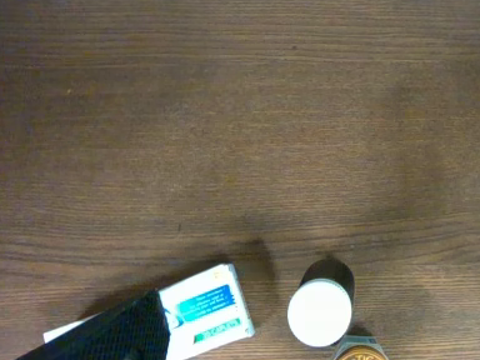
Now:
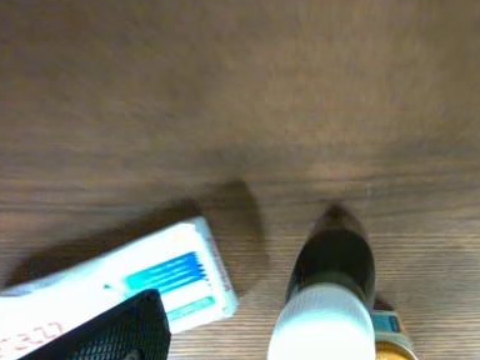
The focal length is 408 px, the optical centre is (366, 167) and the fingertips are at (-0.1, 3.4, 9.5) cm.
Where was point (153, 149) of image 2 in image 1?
[199, 217]
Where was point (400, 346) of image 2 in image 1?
[376, 348]
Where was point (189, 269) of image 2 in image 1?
[223, 297]
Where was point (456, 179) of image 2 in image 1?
[415, 235]
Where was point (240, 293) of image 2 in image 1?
[256, 324]
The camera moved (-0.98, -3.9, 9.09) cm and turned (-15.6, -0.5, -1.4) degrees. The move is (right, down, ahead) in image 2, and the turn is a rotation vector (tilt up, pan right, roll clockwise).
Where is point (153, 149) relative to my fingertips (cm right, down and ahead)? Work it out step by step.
Match in image 1: (199, 217)
Lens distortion: small
Without the rotation = (199, 217) rotated by (15.6, 0.5, 1.4) degrees = (202, 101)
Parallax in x = 202 - 153 = 49 px
Pixels from centre = 202 - 366 = -164 px
Depth = (focal length · move right - pixels from centre · move ahead) / parallax = (408 · (-0.98) - (-164) · 9.09) / 49 = (-399.84 - (-1490.76)) / 49 = 1090.92 / 49 = 22.3 cm
Right of the camera = (x - centre x) · depth / focal length = (153 - 366) · 22.3 / 408 = -11.6 cm
Down from the camera = (y - centre y) · depth / focal length = (149 - 167) · 22.3 / 408 = -1.0 cm
Offset = (right, down, depth) - fingertips = (-11.6, -1.0, 22.3) - (-0.1, 3.4, 9.5) = (-11.5, -4.4, 12.8) cm
If I closed now, would that point be between the fingertips? no
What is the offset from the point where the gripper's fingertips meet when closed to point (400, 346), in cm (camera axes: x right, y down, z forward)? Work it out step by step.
Match in image 1: (376, 348)
Lens distortion: small
Without the rotation = (376, 348) rotated by (15.6, 0.5, 1.4) degrees = (376, 227)
Parallax in y = 227 - 346 = -119 px
Pixels from centre = 227 - 167 = 60 px
Depth = (focal length · move down - pixels from centre · move ahead) / parallax = (408 · (-3.9) - 60 · 9.09) / (-119) = (-1591.2 - 545.4) / (-119) = -2136.6 / (-119) = 18.0 cm
Right of the camera = (x - centre x) · depth / focal length = (400 - 366) · 18.0 / 408 = 1.5 cm
Down from the camera = (y - centre y) · depth / focal length = (346 - 167) · 18.0 / 408 = 7.9 cm
Offset = (right, down, depth) - fingertips = (1.5, 7.9, 18.0) - (-0.1, 3.4, 9.5) = (1.6, 4.5, 8.5) cm
If I closed now, would that point be between the fingertips? no
